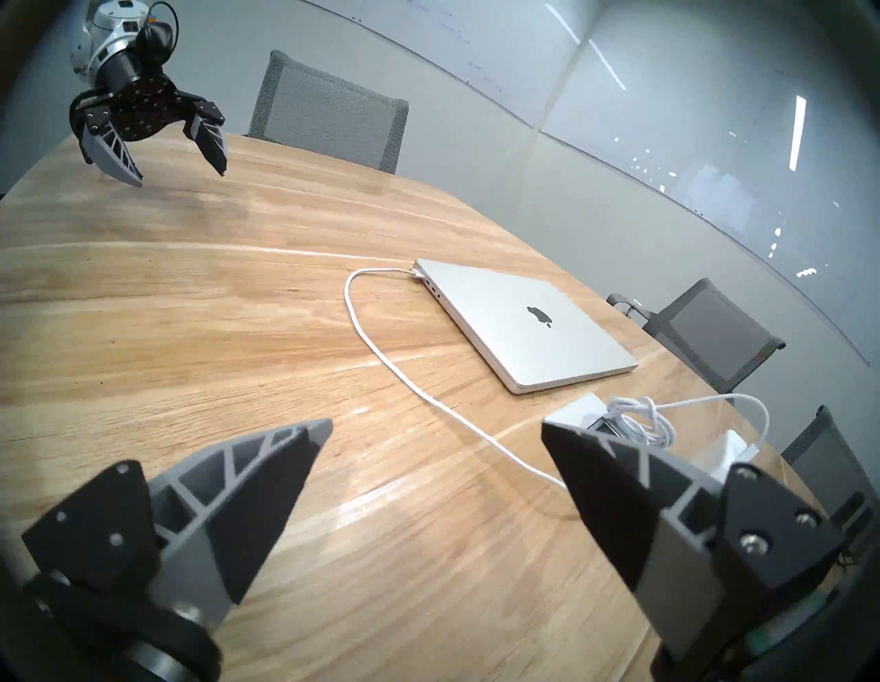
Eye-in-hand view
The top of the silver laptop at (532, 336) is 0.8 inches above the table.
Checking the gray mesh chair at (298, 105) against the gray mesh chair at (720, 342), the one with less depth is the gray mesh chair at (298, 105).
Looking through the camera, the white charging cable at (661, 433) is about 11.4 inches away.
